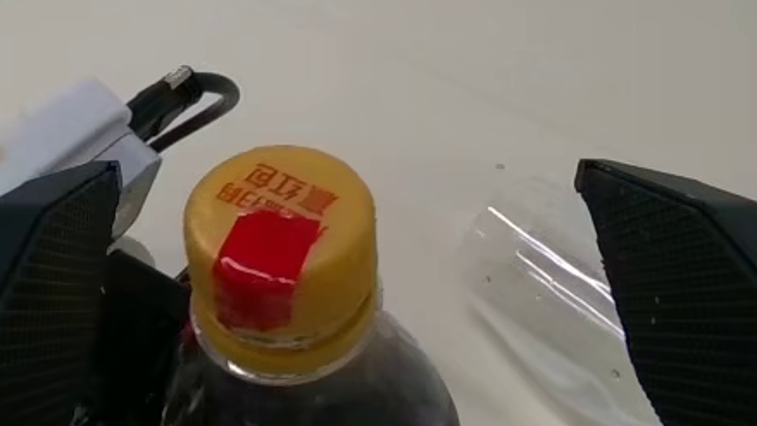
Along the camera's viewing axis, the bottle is one hundred four millimetres out.
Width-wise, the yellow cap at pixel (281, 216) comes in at twenty-five millimetres.
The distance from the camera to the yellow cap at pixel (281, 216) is ninety-three millimetres.
